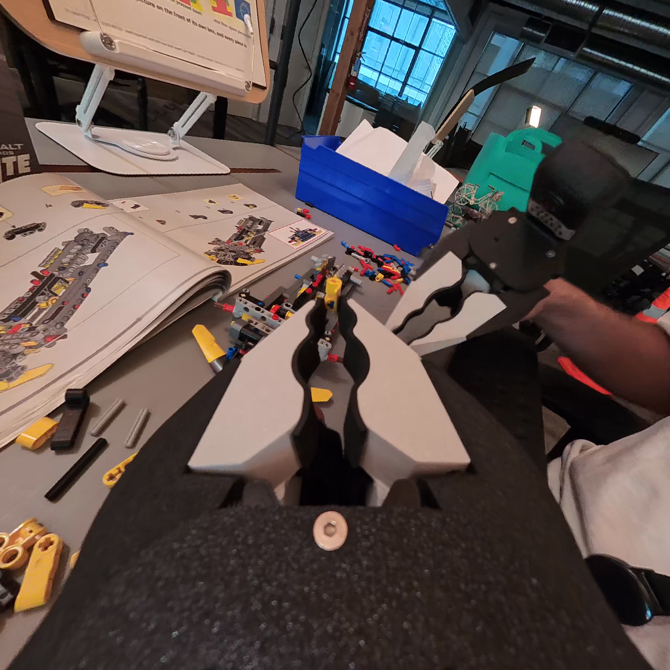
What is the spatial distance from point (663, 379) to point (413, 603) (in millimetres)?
410

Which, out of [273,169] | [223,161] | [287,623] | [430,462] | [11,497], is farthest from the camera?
[273,169]

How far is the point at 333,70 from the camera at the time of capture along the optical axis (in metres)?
4.888

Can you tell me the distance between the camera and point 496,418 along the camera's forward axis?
253mm

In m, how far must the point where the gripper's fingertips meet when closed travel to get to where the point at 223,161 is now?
0.574

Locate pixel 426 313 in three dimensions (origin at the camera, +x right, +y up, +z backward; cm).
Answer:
(13.1, 3.1, -40.1)

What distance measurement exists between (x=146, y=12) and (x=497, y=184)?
4.123ft

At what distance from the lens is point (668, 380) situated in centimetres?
28.9

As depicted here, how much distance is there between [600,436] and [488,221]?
0.328 m

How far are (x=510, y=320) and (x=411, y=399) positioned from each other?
0.620 feet

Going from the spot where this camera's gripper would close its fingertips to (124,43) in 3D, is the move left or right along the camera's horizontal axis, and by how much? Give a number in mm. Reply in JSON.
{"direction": "left", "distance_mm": 221}

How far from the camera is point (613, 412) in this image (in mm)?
384

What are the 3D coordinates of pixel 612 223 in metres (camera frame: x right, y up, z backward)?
(1.017, 0.409, -1.028)

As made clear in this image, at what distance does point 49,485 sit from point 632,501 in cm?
35.7

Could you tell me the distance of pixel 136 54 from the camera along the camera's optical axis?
0.306 m

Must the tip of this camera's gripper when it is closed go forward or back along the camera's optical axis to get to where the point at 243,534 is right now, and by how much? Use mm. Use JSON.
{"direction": "back", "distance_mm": 104}

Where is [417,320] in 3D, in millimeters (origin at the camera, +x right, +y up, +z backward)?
(111, 20, -378)

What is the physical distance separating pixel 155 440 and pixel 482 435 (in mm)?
82

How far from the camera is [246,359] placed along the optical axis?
0.096 m

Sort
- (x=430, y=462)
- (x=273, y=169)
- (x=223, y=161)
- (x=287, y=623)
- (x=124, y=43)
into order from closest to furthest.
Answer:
(x=287, y=623)
(x=430, y=462)
(x=124, y=43)
(x=223, y=161)
(x=273, y=169)

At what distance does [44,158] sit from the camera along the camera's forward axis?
34.3 cm

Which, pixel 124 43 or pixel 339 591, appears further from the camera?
pixel 124 43

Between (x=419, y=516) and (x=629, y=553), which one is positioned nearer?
(x=419, y=516)

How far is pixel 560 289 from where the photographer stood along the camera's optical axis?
273 mm

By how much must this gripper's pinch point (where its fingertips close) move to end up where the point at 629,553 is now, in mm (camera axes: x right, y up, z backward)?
(190, -155, -28)

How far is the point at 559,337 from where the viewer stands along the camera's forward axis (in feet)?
0.993

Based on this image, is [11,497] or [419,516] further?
[11,497]
